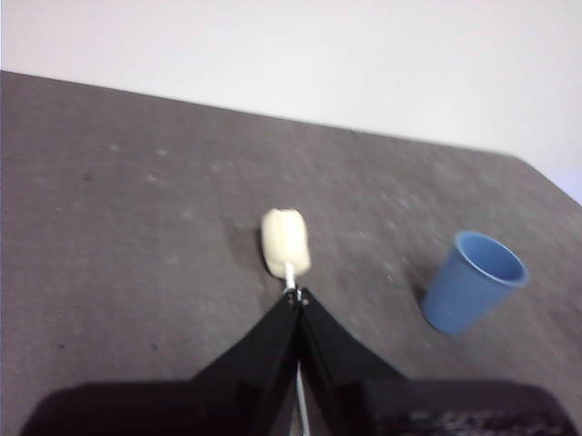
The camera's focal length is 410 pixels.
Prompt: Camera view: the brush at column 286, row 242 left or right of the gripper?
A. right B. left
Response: B

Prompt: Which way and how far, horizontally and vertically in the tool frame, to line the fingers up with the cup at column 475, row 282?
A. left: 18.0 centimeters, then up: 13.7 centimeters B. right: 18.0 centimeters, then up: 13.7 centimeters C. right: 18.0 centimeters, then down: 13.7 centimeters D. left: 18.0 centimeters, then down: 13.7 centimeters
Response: C

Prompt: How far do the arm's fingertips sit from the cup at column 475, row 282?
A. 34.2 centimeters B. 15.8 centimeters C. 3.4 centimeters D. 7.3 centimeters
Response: A

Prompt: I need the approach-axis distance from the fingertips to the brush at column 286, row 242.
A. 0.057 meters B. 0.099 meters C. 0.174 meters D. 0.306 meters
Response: D

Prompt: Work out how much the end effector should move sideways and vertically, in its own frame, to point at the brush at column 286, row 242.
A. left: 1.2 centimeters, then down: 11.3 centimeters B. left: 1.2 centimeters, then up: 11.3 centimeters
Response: A

